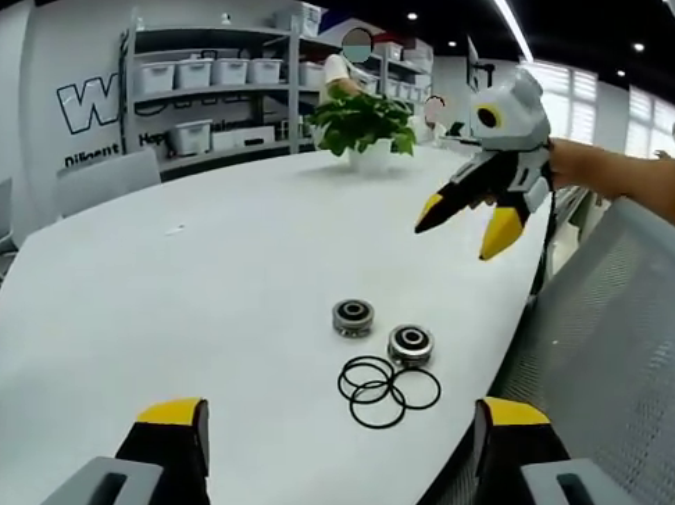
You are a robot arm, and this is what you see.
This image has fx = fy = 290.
[request] Does the potted plant at 360,122 or the wheel at 353,318 sit farther from the camera?
[reply] The potted plant
[request] Looking at the wheel at 353,318, how wide is it in centimetres?
[reply] 3.7 cm
[request] What is the Euclidean distance between the potted plant at 360,122 and the wheel at 353,318 in centimetres?
[reply] 75.4 cm
